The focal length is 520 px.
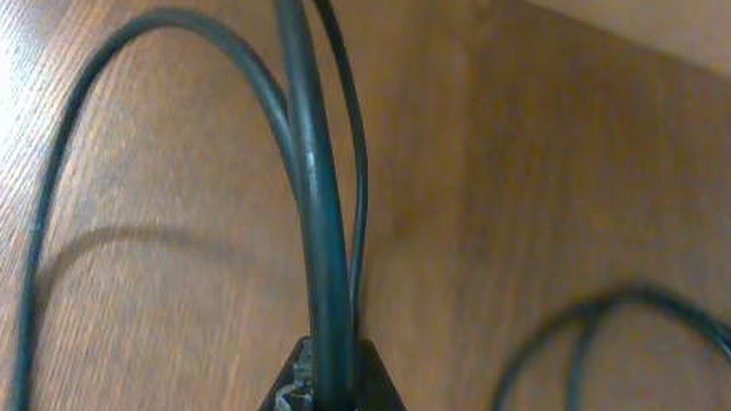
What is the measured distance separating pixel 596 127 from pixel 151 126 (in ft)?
0.891

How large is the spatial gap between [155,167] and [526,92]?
227mm

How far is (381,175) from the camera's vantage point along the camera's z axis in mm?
276

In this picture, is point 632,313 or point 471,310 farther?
point 632,313

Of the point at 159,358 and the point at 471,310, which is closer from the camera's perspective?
the point at 159,358

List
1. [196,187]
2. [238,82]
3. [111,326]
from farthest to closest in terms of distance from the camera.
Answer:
[238,82] > [196,187] > [111,326]

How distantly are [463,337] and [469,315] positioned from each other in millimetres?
12

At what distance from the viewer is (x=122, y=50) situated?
24.8 cm

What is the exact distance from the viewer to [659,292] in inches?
12.41

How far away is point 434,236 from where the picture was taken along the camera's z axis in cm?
27.5

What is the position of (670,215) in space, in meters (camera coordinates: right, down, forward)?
(0.195, 0.006, 0.340)

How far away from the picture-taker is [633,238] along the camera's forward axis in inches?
12.69

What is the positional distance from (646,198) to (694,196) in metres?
0.043

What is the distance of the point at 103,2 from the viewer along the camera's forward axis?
25.4 centimetres

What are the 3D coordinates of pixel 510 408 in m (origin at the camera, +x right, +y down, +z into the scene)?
(0.070, 0.098, 0.259)

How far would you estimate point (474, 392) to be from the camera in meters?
0.255

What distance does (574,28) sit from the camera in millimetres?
368

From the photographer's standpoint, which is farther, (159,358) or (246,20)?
(246,20)

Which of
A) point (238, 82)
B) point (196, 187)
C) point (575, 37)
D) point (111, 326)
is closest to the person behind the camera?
point (111, 326)

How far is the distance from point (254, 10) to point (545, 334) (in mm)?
235

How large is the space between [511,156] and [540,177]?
2.2cm

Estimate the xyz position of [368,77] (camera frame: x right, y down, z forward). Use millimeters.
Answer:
(2, -73, 294)

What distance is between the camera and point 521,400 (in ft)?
0.862
